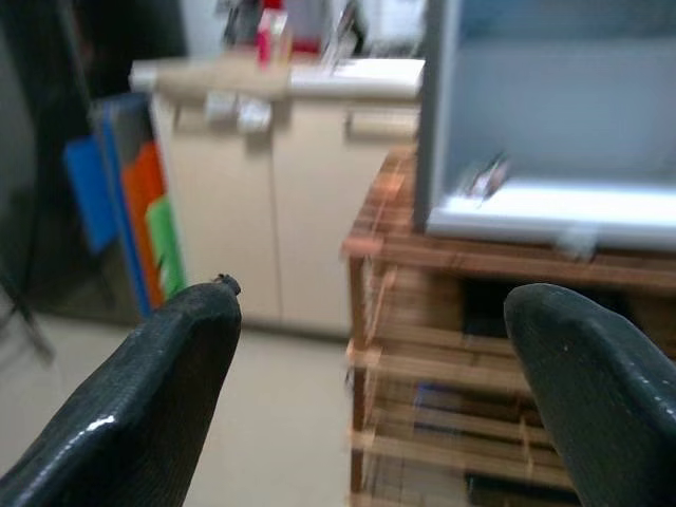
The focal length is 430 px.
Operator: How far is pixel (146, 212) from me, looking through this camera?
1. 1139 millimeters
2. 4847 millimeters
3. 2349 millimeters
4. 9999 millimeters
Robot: 1
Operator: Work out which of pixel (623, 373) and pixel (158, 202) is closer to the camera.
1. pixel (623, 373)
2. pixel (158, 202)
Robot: 1
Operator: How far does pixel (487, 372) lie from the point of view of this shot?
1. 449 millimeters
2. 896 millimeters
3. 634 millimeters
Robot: 3
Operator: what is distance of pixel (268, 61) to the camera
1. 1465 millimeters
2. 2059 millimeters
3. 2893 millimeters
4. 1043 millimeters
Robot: 4
